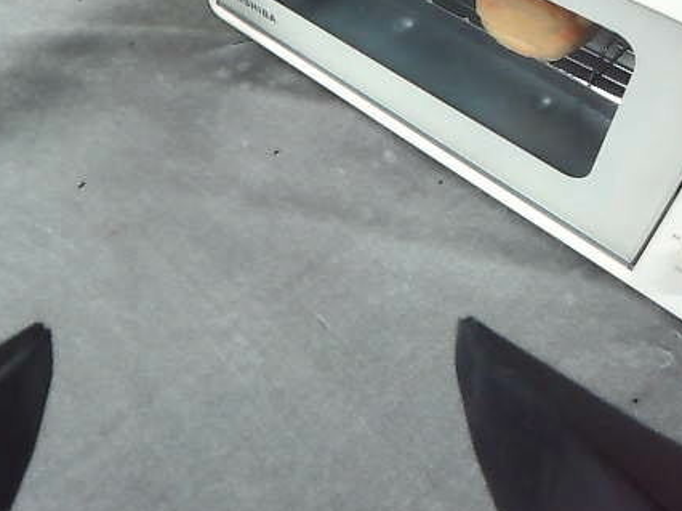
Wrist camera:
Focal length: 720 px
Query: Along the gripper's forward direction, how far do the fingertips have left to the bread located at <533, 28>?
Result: About 0.209 metres.
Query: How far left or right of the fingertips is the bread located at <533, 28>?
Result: Right by 0.121 metres.
